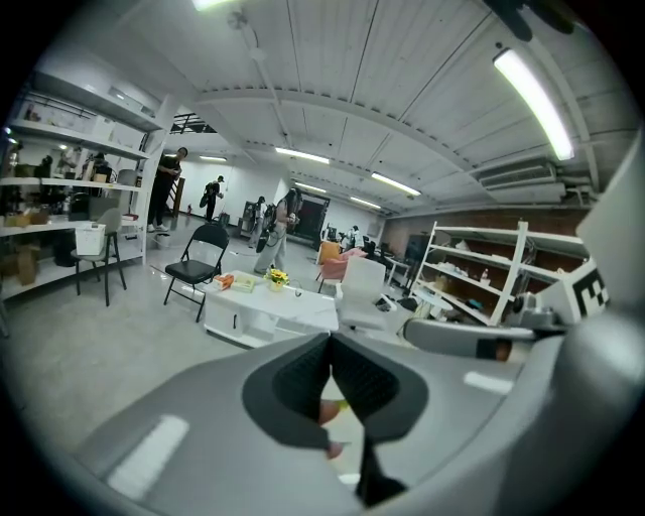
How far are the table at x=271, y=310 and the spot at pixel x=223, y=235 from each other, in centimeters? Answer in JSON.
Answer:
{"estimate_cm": 94.1}
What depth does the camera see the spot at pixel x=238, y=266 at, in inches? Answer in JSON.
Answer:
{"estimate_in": 101.0}
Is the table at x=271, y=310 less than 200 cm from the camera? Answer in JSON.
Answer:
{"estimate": true}
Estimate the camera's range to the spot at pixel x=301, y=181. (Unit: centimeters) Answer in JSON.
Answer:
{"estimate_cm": 496.5}
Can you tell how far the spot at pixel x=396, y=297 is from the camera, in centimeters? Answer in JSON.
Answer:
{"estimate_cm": 346.0}
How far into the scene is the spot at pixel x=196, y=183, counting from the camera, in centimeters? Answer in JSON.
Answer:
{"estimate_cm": 422.5}
